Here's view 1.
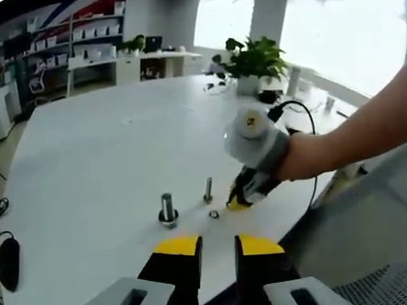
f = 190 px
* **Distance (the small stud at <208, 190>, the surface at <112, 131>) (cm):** 41.0
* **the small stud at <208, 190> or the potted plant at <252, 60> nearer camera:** small stud
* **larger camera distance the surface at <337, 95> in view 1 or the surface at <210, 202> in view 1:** surface at <337, 95> in view 1
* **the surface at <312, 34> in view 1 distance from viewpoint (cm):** 200.6
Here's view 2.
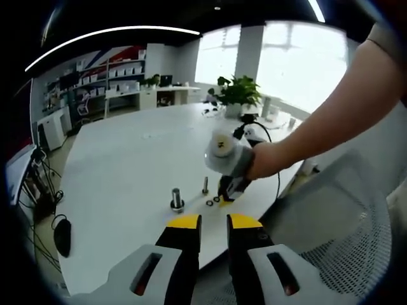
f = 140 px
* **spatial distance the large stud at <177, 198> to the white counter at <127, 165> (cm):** 27.4
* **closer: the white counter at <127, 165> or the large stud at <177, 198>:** large stud
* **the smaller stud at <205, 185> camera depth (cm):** 36.1
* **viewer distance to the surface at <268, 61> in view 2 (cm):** 220.3
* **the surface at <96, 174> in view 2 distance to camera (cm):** 35.1
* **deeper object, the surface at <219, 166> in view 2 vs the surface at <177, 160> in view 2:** surface at <177, 160> in view 2
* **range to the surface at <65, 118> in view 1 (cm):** 64.5
